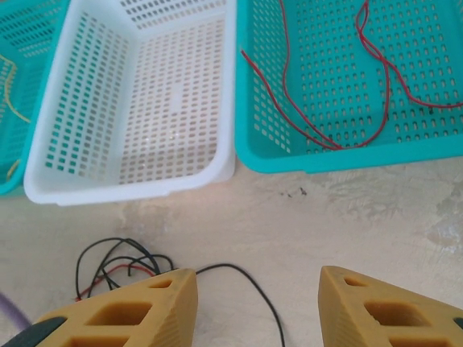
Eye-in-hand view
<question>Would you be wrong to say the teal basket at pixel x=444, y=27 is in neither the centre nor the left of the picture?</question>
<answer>No</answer>
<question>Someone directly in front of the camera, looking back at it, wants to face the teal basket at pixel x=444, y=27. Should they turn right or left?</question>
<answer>Left</answer>
